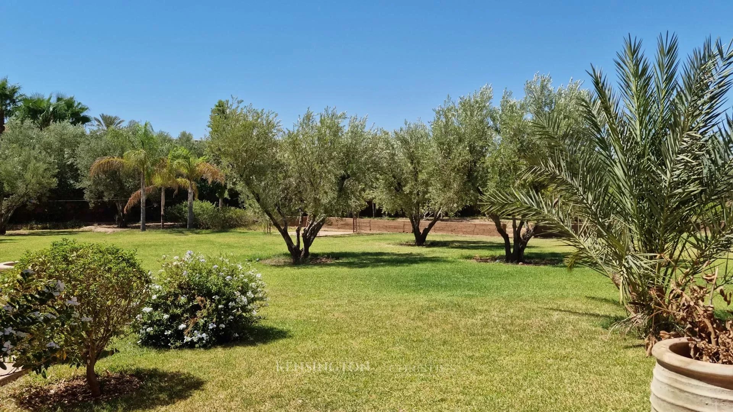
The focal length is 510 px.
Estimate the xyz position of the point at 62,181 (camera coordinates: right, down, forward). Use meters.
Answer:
(-18.77, -1.50, 31.50)

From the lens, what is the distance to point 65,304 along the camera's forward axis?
373 centimetres

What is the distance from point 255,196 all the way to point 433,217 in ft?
34.8

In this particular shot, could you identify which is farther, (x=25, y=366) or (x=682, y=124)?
(x=682, y=124)

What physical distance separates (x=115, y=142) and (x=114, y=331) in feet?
90.4

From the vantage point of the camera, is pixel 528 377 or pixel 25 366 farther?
pixel 528 377

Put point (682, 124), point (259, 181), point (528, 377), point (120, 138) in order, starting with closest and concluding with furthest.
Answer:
point (528, 377) → point (682, 124) → point (259, 181) → point (120, 138)

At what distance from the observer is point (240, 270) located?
6277 mm

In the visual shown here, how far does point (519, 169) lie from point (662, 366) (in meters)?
10.7

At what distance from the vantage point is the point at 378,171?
62.7 feet

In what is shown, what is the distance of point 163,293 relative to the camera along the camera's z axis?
18.6 ft

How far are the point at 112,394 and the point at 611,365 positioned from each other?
188 inches

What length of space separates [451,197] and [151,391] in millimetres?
12640

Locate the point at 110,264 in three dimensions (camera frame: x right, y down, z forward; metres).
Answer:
(-2.12, 0.49, 4.22)

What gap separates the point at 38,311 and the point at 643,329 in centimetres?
620

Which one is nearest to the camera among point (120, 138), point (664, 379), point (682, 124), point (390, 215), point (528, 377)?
point (664, 379)

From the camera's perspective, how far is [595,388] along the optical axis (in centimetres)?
452

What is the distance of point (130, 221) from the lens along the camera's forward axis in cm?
3369

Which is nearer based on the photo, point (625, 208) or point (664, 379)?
point (664, 379)

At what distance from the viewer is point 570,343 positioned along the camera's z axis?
605 cm

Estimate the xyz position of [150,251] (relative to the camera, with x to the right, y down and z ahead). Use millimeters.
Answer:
(-7309, 1544, 17250)

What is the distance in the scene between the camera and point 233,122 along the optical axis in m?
14.2

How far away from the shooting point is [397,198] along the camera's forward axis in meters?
21.2
